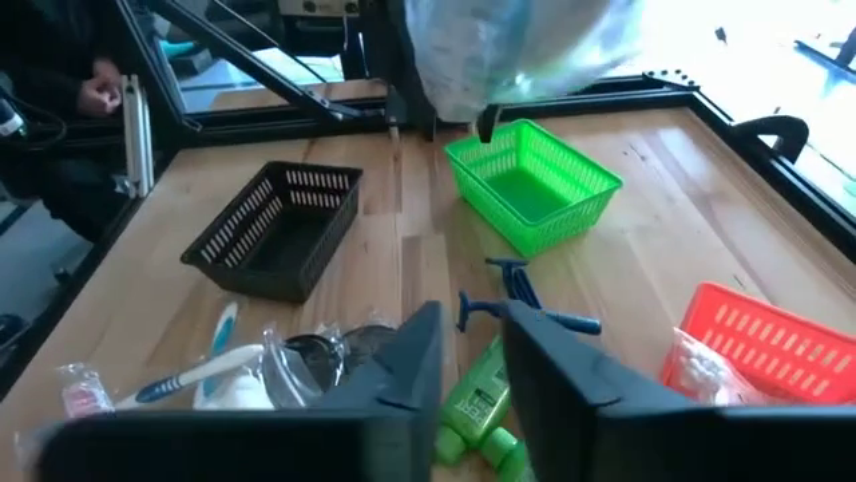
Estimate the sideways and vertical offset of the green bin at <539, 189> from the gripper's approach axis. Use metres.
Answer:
right: 0.103, down: 0.061
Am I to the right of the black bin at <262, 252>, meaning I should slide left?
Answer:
yes
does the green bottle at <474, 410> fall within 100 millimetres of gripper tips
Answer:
no
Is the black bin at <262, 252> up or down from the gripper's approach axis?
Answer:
down
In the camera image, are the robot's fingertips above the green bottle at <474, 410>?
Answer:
yes
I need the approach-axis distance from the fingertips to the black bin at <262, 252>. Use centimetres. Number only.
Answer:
30.8
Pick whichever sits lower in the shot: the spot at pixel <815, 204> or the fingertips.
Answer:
the fingertips
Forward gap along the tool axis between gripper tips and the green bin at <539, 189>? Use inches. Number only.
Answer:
14.7
